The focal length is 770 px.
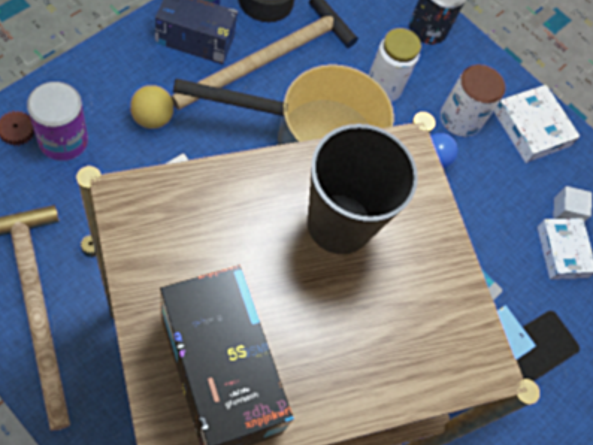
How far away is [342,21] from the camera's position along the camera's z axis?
1327mm

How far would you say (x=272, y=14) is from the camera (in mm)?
1314

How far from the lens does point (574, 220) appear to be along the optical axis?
1.22 m

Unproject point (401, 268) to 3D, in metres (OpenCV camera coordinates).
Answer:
(0.098, 0.042, 0.719)

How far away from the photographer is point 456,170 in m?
1.26

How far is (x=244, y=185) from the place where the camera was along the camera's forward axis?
0.73m

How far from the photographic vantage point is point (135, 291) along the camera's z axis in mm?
672

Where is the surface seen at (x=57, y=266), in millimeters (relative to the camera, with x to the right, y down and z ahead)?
(-344, 63, 1099)

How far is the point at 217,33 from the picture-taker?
1.22 metres

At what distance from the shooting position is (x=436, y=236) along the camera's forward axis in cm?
73.8

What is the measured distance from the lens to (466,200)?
1243mm
